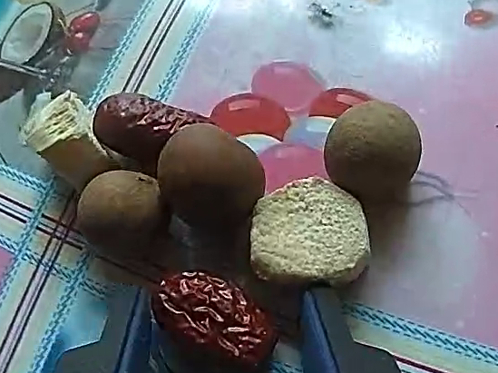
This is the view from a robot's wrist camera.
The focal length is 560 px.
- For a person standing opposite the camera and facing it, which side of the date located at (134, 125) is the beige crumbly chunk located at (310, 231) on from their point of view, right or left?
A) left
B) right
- A
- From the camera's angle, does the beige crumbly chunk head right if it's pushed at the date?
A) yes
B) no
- B
